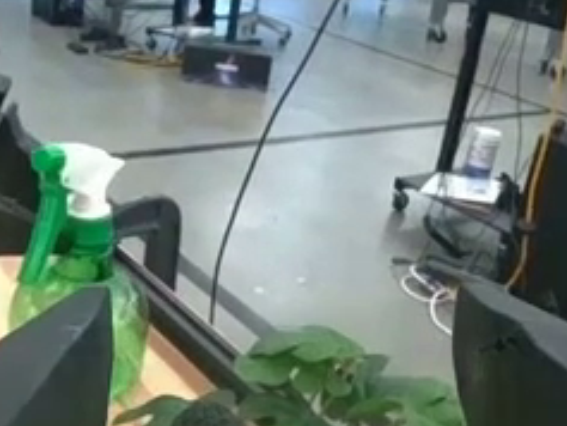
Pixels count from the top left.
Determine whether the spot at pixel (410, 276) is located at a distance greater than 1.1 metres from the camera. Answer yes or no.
yes
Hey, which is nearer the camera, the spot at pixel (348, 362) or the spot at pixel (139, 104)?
the spot at pixel (348, 362)
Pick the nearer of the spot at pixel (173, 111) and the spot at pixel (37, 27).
the spot at pixel (173, 111)
